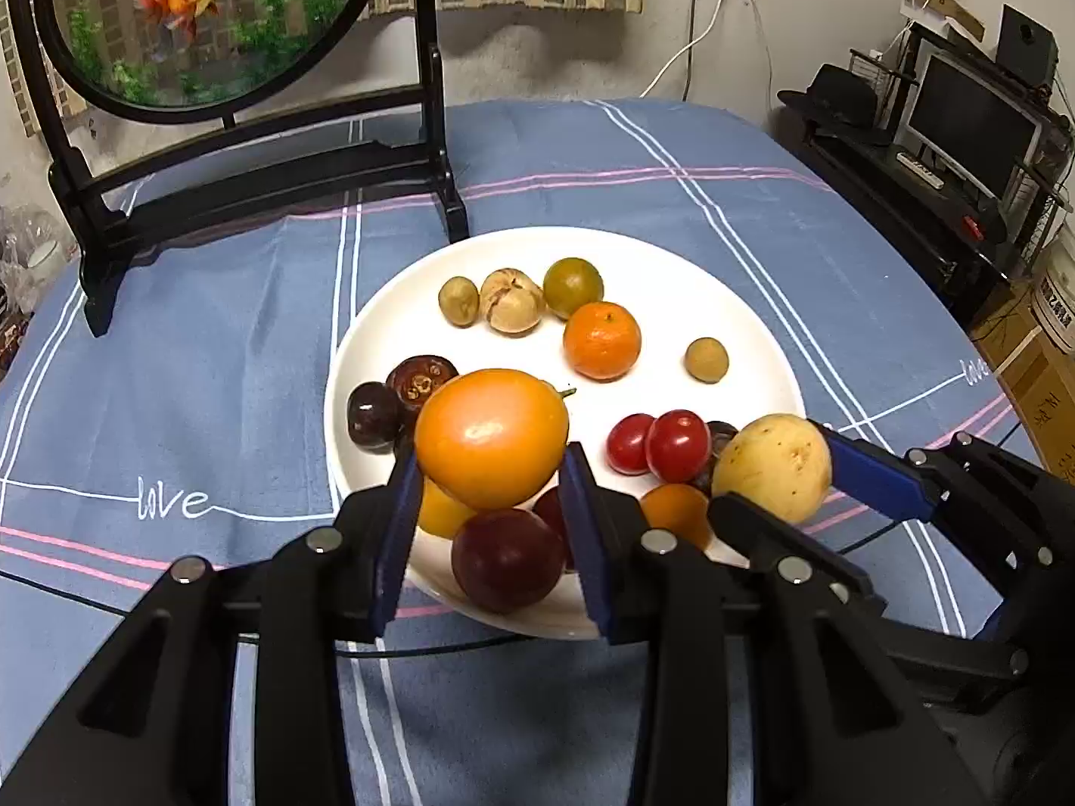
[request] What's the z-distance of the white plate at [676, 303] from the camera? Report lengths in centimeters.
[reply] The white plate at [676, 303] sits about 28.5 cm away.
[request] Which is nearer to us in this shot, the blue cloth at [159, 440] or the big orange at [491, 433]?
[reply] The big orange, it seems.
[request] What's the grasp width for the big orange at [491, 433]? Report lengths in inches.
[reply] roughly 1.3 in
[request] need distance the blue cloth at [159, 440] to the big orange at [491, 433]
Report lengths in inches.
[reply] They're about 9.6 in apart.
